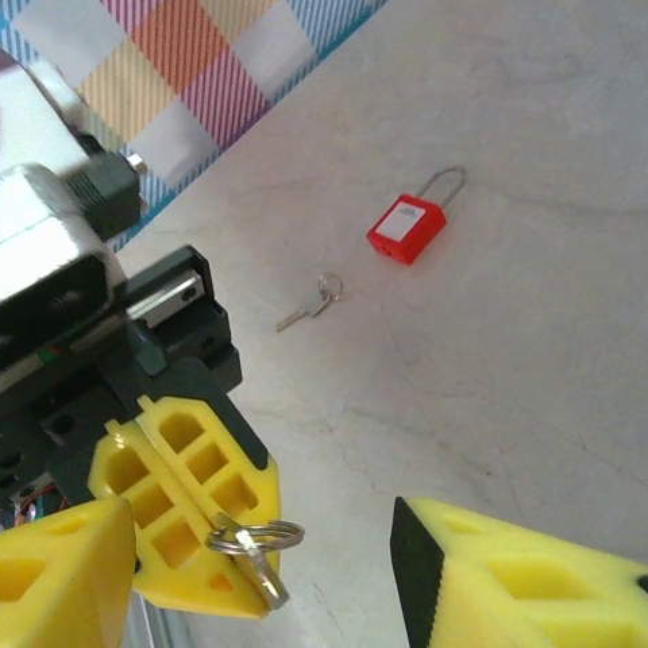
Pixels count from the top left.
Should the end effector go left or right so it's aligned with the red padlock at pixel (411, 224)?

Right

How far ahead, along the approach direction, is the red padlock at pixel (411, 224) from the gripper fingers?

31 cm

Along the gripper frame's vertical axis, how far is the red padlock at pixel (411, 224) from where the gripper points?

3 cm down

